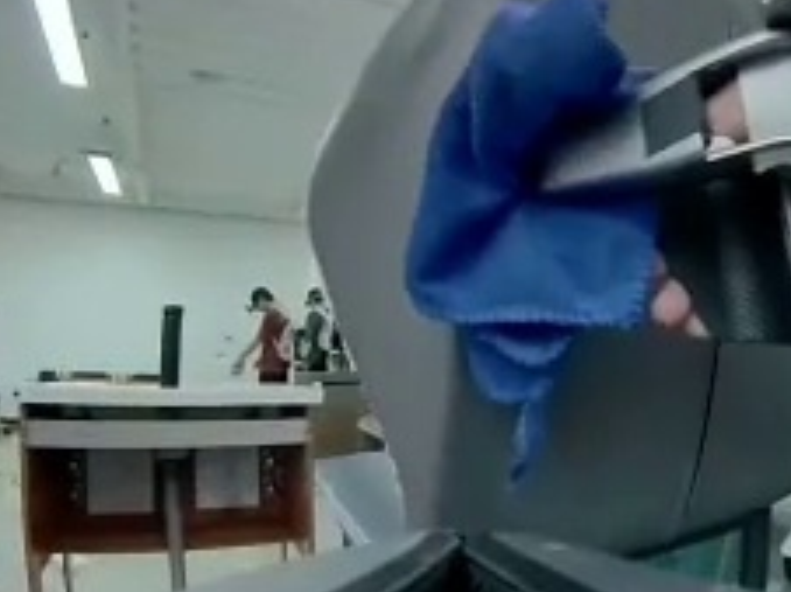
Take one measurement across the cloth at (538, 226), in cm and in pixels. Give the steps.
True size ≈ 9.1 cm
Opposite edges: (411, 234), (655, 219)
Size in pixels = √((655 − 411)² + (234 − 219)²) = 244 px
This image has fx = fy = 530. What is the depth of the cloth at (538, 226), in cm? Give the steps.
Depth = focal length × true size / size in pixels = 530 × 9.1 / 244 = 19.8 cm
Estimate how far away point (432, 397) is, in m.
0.246
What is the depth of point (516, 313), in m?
0.192
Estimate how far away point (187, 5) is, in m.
2.782
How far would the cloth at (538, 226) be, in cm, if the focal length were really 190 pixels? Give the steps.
Depth = focal length × true size / size in pixels = 190 × 9.1 / 244 = 7.1 cm
